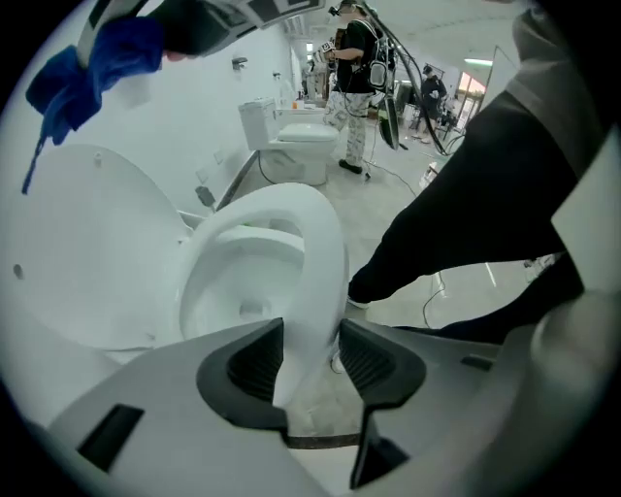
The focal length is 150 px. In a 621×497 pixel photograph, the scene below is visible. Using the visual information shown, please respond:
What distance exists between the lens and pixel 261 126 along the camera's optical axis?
0.767 m

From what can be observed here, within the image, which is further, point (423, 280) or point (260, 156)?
point (260, 156)

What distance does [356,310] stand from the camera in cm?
70.4

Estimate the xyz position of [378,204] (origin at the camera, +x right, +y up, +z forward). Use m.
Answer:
(0.540, 0.349, 1.077)

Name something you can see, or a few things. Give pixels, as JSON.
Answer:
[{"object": "toilet seat", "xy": [315, 248]}]

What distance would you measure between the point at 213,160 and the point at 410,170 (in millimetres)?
1959

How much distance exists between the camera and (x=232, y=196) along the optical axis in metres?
1.142

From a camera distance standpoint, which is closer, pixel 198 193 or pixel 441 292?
pixel 198 193

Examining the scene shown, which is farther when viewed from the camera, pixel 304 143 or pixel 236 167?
pixel 236 167

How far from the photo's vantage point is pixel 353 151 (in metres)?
1.188

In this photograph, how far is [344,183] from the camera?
1203mm

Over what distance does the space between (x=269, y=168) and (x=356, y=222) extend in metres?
0.852

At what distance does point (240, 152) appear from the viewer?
117.7cm

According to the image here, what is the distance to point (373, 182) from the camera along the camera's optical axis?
48.56 inches

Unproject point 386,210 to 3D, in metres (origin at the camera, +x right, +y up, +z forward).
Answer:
(0.587, 0.295, 1.044)

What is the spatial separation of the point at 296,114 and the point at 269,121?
434mm

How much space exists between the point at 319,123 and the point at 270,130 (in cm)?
49.7

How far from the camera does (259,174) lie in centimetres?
133.0
